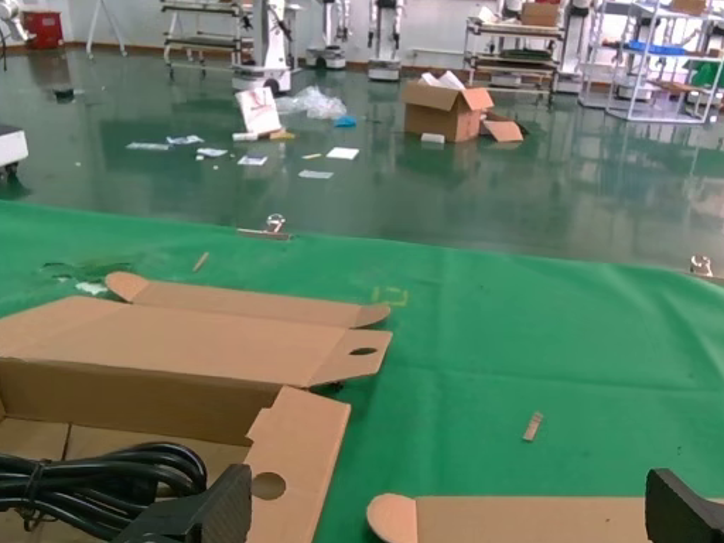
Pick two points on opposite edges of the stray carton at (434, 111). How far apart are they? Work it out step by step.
True size ≈ 55.4 cm
Edge pixels: (406, 109), (479, 115)
Size in the image = √((479 - 406)² + (115 - 109)²) = 73 px
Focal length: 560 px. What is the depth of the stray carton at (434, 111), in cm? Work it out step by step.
Depth = focal length × true size / size in the image = 560 × 55.4 / 73 = 425.0 cm
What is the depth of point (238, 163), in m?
3.443
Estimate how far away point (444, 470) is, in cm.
39.8
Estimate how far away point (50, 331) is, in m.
0.453
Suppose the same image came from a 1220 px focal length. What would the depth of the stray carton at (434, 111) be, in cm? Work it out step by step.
Depth = focal length × true size / size in the image = 1220 × 55.4 / 73 = 925.9 cm
